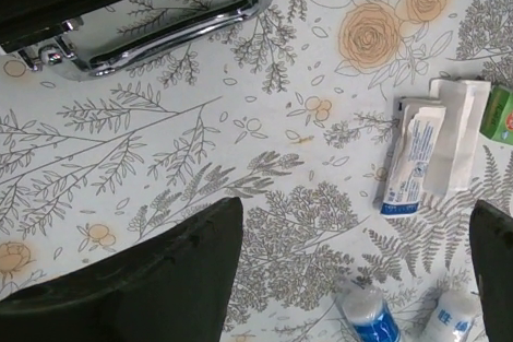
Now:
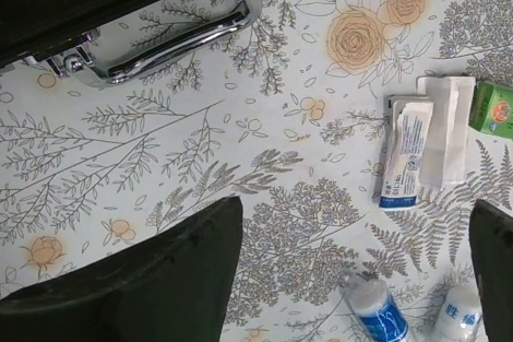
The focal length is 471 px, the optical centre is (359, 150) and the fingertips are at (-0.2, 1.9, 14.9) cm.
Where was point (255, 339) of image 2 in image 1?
out of view
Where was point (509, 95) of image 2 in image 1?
out of view
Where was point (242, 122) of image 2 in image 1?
[241, 122]
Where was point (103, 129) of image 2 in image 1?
[81, 125]
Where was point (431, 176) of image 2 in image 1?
[436, 183]
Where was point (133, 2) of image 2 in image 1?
out of view
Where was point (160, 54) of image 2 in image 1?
[152, 44]
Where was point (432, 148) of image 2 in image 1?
[440, 154]
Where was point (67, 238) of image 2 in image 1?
[36, 244]
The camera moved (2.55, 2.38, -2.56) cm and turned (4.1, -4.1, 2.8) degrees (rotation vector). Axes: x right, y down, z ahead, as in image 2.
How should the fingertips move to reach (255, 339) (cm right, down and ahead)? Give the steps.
Match in image 1: out of view, so can't triangulate
Estimated depth ≈ 35.9 cm
Right of the camera = (x − centre x) × depth / focal length = (255 − 359) × 35.9 / 471 = -7.9 cm
Down from the camera = (y − centre y) × depth / focal length = (339 − 150) × 35.9 / 471 = 14.4 cm
From the fingertips = (right, down, depth) − fingertips = (-7.9, 14.4, 35.9) − (-0.2, 1.9, 14.9) = (-7.7, 12.5, 21.0) cm
Between the fingers? no
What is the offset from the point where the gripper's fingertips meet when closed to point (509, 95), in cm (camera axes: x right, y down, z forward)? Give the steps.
Match in image 1: out of view, so can't triangulate
Estimated depth ≈ 33.7 cm
Right of the camera = (x − centre x) × depth / focal length = (509 − 359) × 33.7 / 471 = 10.7 cm
Down from the camera = (y − centre y) × depth / focal length = (95 − 150) × 33.7 / 471 = -3.9 cm
From the fingertips = (right, down, depth) − fingertips = (10.7, -3.9, 33.7) − (-0.2, 1.9, 14.9) = (10.9, -5.8, 18.8) cm
Between the fingers? no
